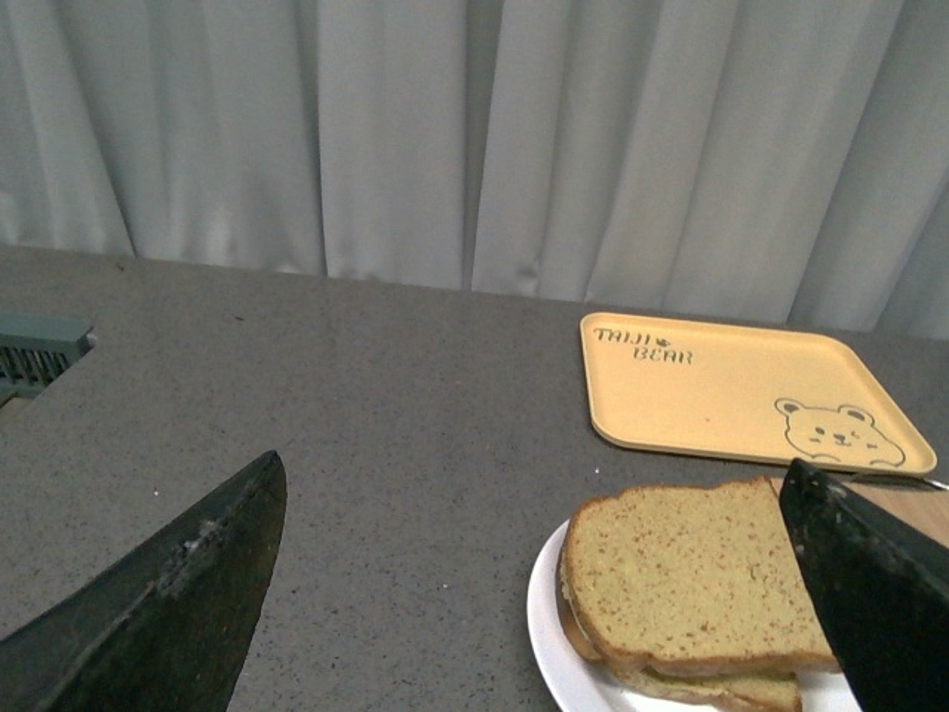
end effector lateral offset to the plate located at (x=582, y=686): 2 inches right
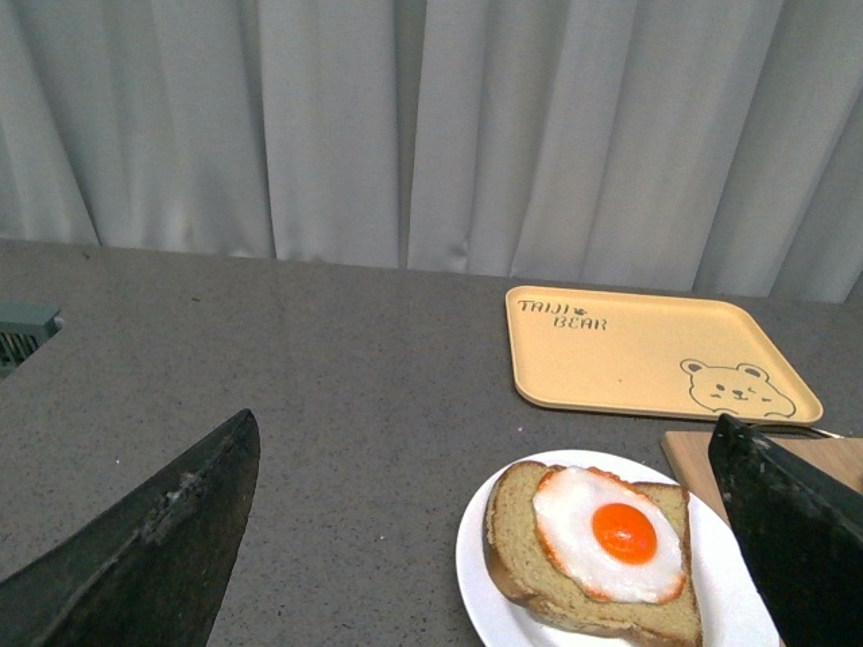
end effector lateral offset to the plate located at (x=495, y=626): 1 inch right
